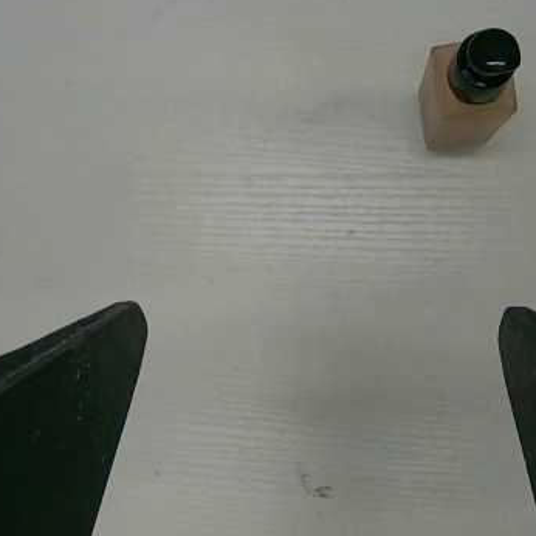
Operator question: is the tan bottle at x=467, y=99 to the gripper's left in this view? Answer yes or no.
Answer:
no
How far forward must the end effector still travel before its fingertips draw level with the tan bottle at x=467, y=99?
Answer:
Roughly 0.110 metres.
